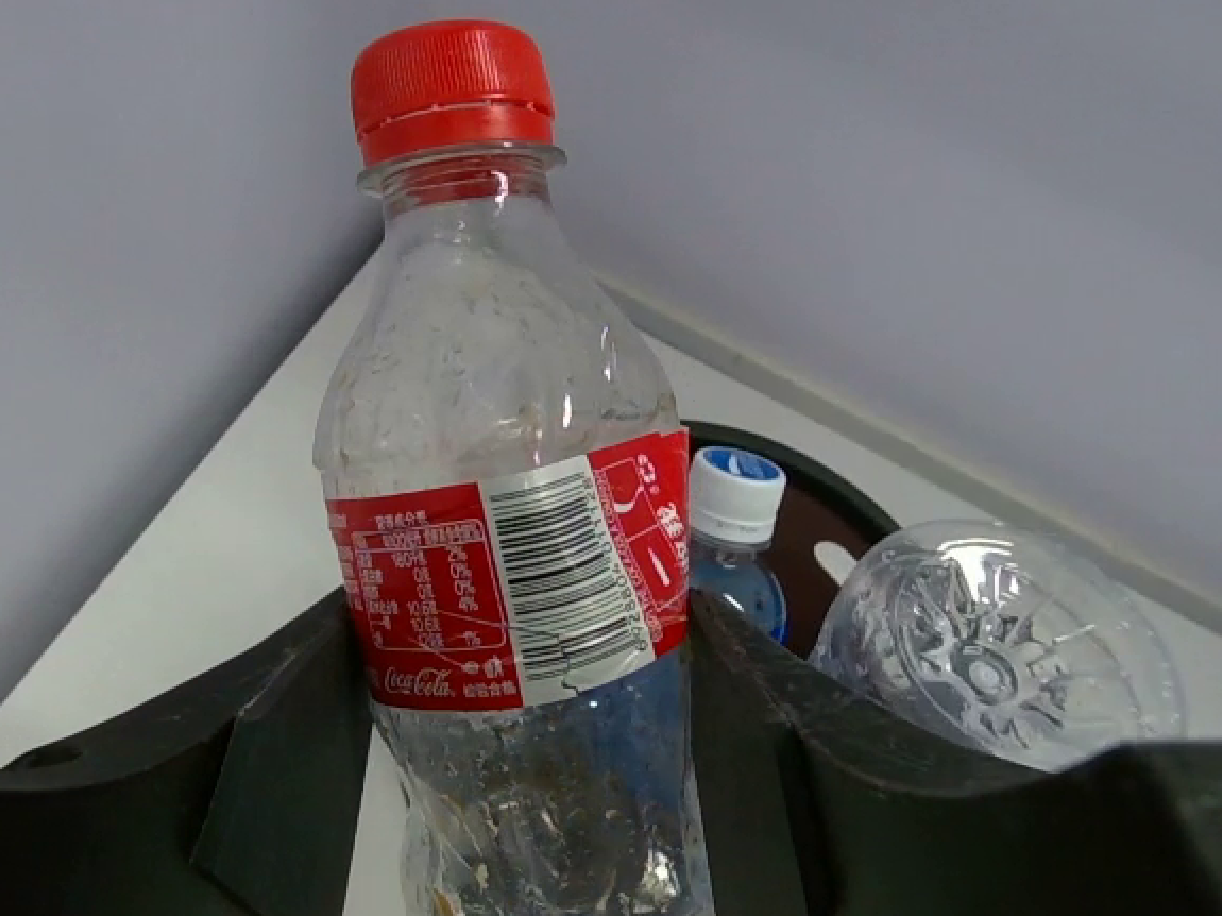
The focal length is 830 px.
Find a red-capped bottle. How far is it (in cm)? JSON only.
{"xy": [500, 453], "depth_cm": 10.7}
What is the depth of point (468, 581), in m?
0.11
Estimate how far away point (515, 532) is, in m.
0.11
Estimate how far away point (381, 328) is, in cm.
12.1
